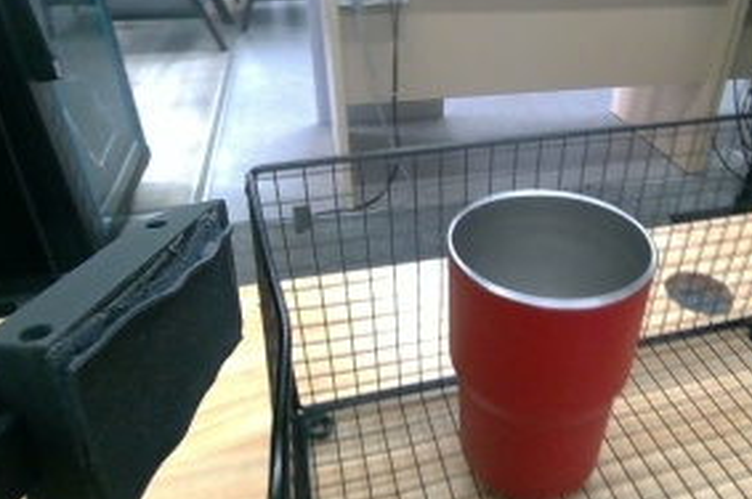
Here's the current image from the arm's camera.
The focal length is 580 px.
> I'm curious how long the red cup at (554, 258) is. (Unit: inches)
5.7 inches
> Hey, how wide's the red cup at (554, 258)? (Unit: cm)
7.6 centimetres
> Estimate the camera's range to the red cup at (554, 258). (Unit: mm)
281 millimetres
